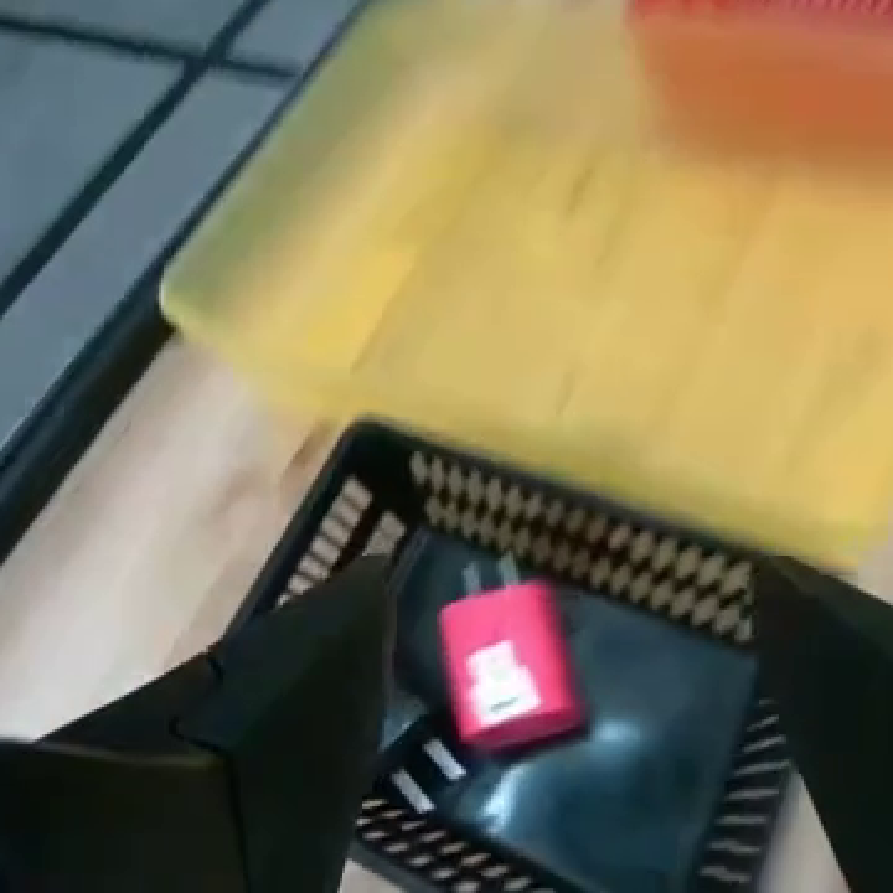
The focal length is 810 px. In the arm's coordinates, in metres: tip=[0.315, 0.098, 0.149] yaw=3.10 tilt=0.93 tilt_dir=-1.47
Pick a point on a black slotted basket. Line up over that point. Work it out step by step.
Black slotted basket: at (626, 809)
Where the gripper would land: (637, 793)
Gap right in the picture: about -0.004 m
Gap up in the picture: about -0.004 m
Picture right, in the arm's axes = (cos(yaw), sin(yaw)) = (cos(3.10), sin(3.10)) = (-0.999, 0.042)
Picture up, in the arm's axes = (-sin(yaw), cos(yaw)) = (-0.042, -0.999)
Move = gap right * picture right + gap up * picture up = -0.004 * (-0.999, 0.042) + (-0.004) * (-0.042, -0.999) = (0.004, 0.004) m
Target = tip + move = (0.315, 0.098) + (0.004, 0.004) = (0.319, 0.102) m
Distance to move = sqrt(0.004^2 + 0.004^2) = 0.006 m
Lined up before the move (within 0.02 m)? 0.006 < 0.02, so yes
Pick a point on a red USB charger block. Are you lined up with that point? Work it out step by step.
Red USB charger block: at (509, 670)
Where the gripper would land: (637, 793)
Gap right in the picture: about -0.032 m
Gap up in the picture: about 0.029 m
Picture right, in the arm's axes = (cos(yaw), sin(yaw)) = (cos(3.10), sin(3.10)) = (-0.999, 0.042)
Picture up, in the arm's axes = (-sin(yaw), cos(yaw)) = (-0.042, -0.999)
Move = gap right * picture right + gap up * picture up = -0.032 * (-0.999, 0.042) + 0.029 * (-0.042, -0.999) = (0.031, -0.030) m
Target = tip + move = (0.315, 0.098) + (0.031, -0.030) = (0.346, 0.068) m
Distance to move = sqrt(0.031^2 + (-0.030)^2) = 0.043 m
Lined up (within 0.02 m)? 0.043 >= 0.02, so no
